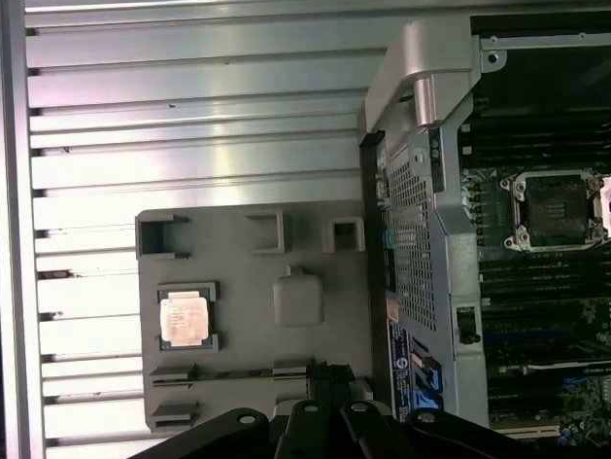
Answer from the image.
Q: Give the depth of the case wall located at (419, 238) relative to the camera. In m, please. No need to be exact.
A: ~0.25 meters
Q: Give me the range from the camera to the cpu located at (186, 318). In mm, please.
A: ~346 millimeters
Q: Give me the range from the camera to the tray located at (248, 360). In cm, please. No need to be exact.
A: ~36 centimeters
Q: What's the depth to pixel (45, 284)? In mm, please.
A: ~365 millimeters
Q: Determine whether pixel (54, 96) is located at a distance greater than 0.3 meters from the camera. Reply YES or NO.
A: YES
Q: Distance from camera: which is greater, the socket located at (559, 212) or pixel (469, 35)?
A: The socket located at (559, 212)
